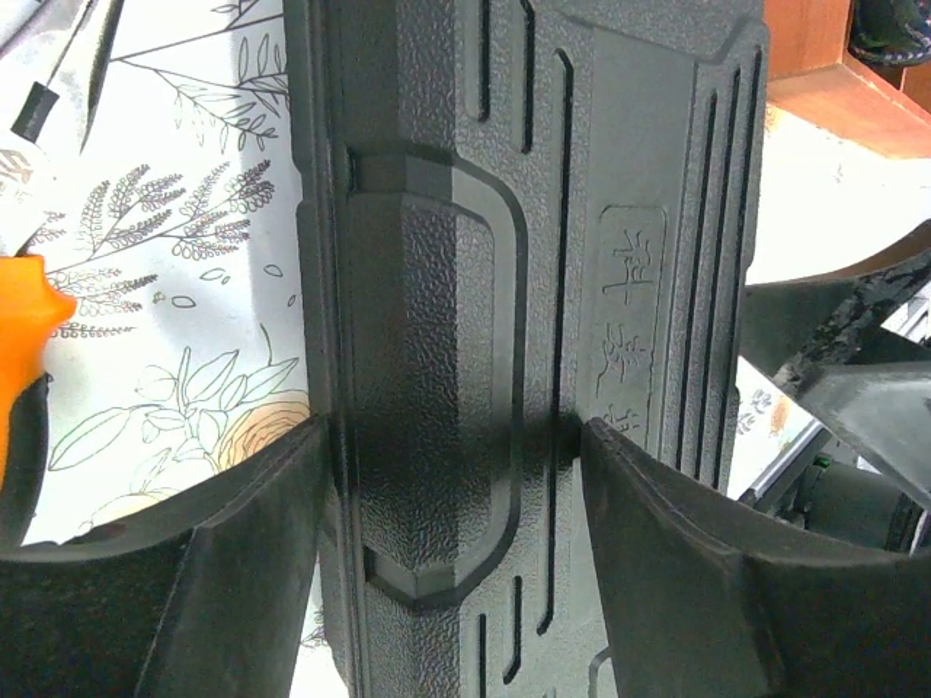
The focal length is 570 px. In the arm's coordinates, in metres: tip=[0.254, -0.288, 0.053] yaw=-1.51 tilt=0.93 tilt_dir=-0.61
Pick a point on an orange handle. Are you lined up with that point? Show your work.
Orange handle: pixel (34, 309)
Where the gripper would land if lowered straight down: (454, 427)
Error right in the image: about -0.084 m
Error up in the image: about 0.034 m
Image right, in the arm's axes = (cos(yaw), sin(yaw)) = (cos(-1.51), sin(-1.51)) = (0.061, -0.998)
Image up, in the arm's axes = (-sin(yaw), cos(yaw)) = (0.998, 0.061)
Move = error right * image right + error up * image up = -0.084 * (0.061, -0.998) + 0.034 * (0.998, 0.061) = (0.029, 0.086) m
Target = tip + move = (0.254, -0.288) + (0.029, 0.086) = (0.283, -0.202) m
Distance to move = sqrt(0.029^2 + 0.086^2) = 0.091 m
Lined up (within 0.02 m)? 0.091 >= 0.02, so no
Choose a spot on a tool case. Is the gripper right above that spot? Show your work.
Tool case: pixel (531, 170)
Where the gripper would land if lowered straight down: (454, 427)
Error right in the image: about 0.004 m
Error up in the image: about 0.063 m
Image right, in the arm's axes = (cos(yaw), sin(yaw)) = (cos(-1.51), sin(-1.51)) = (0.061, -0.998)
Image up, in the arm's axes = (-sin(yaw), cos(yaw)) = (0.998, 0.061)
Move = error right * image right + error up * image up = 0.004 * (0.061, -0.998) + 0.063 * (0.998, 0.061) = (0.063, 0.000) m
Target = tip + move = (0.254, -0.288) + (0.063, 0.000) = (0.317, -0.288) m
Distance to move = sqrt(0.063^2 + 0.000^2) = 0.063 m
Lined up (within 0.02 m)? 0.063 >= 0.02, so no
